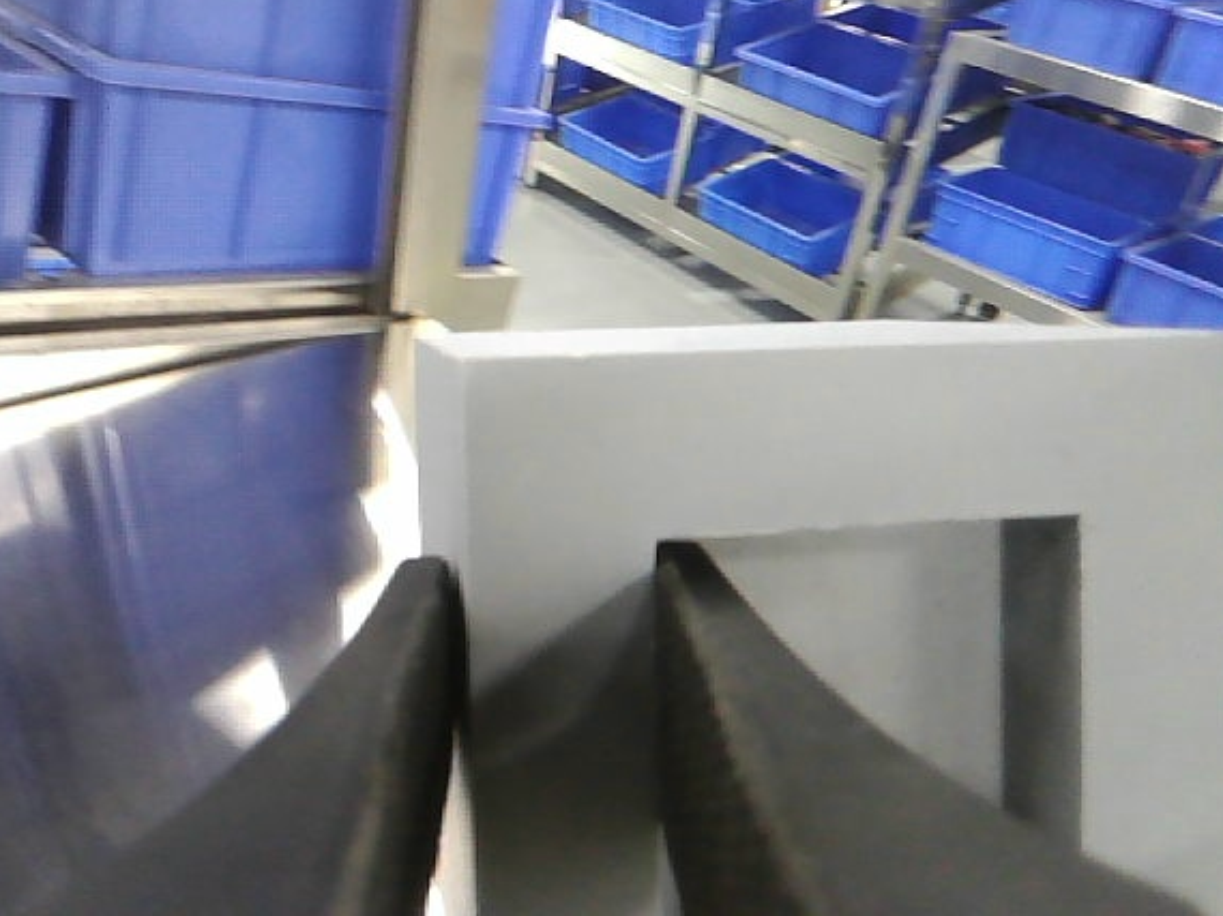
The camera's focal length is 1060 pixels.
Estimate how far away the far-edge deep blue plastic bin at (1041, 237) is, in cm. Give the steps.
Physical span ≈ 42.4 cm
Edge pixels: (936, 199), (1115, 265)
Apparent span = √((1115 - 936)² + (265 - 199)²) = 191 px
Distance = focal length × physical span / apparent span = 1060 × 42.4 / 191 = 235.3 cm
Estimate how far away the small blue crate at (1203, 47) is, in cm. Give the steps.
Physical span ≈ 16.6 cm
Edge pixels: (1203, 11), (1203, 97)
Apparent span = 97 - 11 = 86 px
Distance = focal length × physical span / apparent span = 1060 × 16.6 / 86 = 204.6 cm
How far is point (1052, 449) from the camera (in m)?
0.124
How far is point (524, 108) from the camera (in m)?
1.052
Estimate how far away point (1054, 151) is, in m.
2.693
